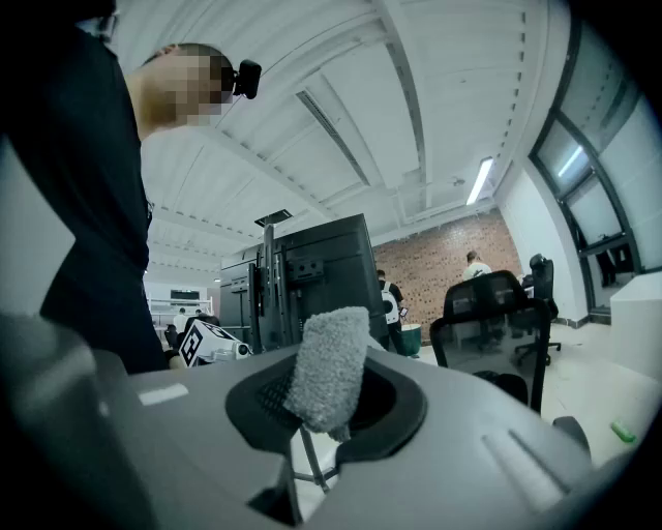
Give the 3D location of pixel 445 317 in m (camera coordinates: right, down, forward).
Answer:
(0.499, 0.230, 0.586)

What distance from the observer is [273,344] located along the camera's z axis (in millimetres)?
809

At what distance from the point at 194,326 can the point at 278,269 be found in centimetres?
60.5

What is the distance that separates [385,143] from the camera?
4.256 ft

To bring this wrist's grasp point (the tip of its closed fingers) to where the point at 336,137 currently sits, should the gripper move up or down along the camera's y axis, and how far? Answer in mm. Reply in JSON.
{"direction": "up", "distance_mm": 1298}

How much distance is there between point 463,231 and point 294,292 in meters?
3.772

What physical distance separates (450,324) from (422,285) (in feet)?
9.538

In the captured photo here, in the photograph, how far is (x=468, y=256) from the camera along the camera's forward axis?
2.204 meters

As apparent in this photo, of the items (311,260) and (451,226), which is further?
(451,226)

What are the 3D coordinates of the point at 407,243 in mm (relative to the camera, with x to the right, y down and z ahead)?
(1732, -504, 3420)

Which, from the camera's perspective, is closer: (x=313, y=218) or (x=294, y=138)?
(x=294, y=138)

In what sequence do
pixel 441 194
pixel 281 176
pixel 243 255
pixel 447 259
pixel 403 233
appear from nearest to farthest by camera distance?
pixel 243 255 < pixel 281 176 < pixel 441 194 < pixel 447 259 < pixel 403 233

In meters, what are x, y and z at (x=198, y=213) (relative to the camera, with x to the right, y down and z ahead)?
(-2.260, -0.868, 2.073)

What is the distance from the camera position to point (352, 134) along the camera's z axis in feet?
3.945

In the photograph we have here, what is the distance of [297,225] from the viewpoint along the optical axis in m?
2.943

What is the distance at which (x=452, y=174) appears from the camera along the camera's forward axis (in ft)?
6.824

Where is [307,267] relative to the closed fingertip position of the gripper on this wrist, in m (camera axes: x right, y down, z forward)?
(-0.123, -0.041, 0.697)

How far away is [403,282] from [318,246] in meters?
2.969

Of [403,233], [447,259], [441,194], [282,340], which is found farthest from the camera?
[403,233]

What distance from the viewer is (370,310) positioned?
2.510 feet

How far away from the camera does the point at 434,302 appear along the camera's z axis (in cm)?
291.6

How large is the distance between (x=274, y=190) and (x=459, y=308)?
2.467m

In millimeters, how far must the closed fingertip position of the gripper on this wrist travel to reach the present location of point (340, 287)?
723

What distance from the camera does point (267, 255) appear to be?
89.0cm

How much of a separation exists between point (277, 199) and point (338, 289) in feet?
6.811

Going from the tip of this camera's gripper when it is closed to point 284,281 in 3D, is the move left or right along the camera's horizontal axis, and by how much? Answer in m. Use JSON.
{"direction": "left", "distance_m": 0.239}

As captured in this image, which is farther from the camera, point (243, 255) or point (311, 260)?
point (243, 255)
